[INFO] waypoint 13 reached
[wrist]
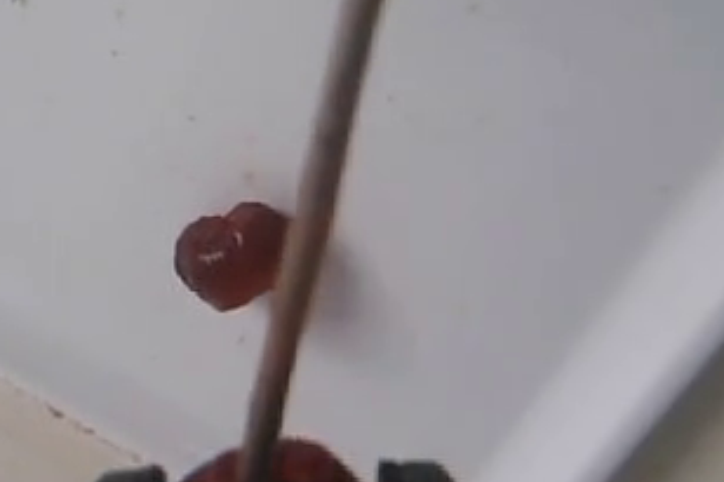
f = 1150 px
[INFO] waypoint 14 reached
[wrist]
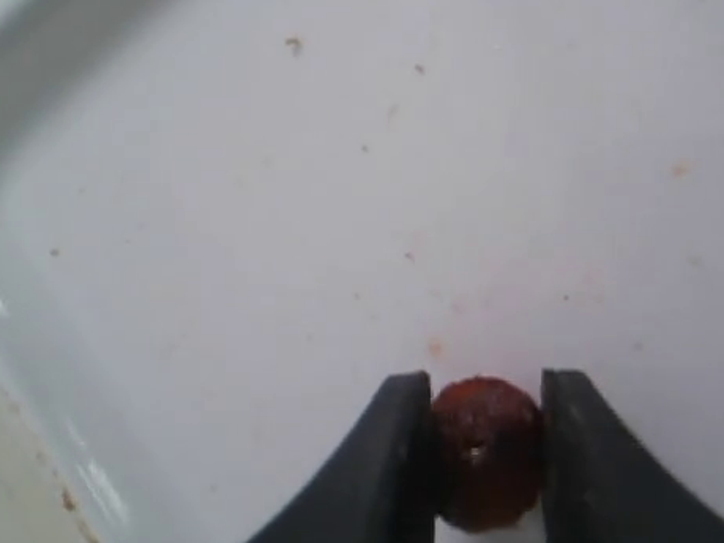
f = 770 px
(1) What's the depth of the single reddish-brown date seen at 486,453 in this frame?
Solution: about 103mm
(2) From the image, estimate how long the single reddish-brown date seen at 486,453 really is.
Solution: about 20mm
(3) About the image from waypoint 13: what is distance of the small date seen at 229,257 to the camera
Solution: about 226mm
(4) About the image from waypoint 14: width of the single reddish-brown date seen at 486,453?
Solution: about 14mm
